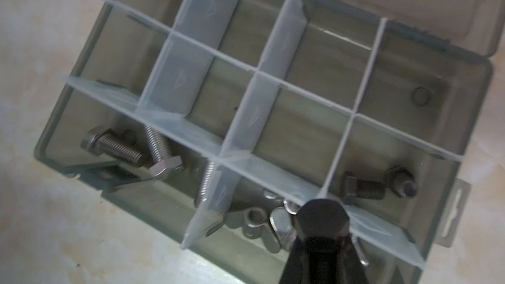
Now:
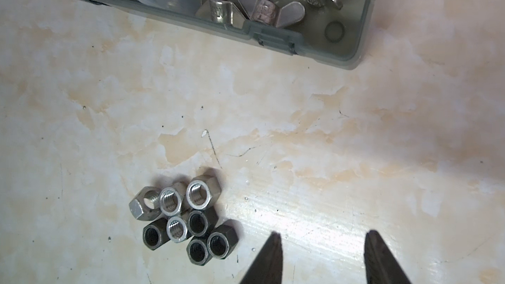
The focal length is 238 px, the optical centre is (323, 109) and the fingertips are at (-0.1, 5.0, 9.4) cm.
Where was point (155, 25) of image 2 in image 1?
[176, 199]
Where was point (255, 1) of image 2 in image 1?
[287, 227]
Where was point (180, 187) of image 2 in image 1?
out of view
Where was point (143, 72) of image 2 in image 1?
[155, 246]
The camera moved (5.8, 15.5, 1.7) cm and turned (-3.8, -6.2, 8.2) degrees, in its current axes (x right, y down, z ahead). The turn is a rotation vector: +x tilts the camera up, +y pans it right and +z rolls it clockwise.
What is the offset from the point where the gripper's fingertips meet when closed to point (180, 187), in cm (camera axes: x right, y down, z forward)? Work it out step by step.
Match in image 1: out of view, so can't triangulate
Depth ≈ 20.5 cm
Right of the camera ≈ -12.4 cm
Down from the camera ≈ 6.3 cm
Offset = (right, down, depth) - fingertips = (-12.4, 6.3, 20.5) - (-0.1, 5.0, 9.4) = (-12.3, 1.3, 11.1) cm
Between the fingers? no
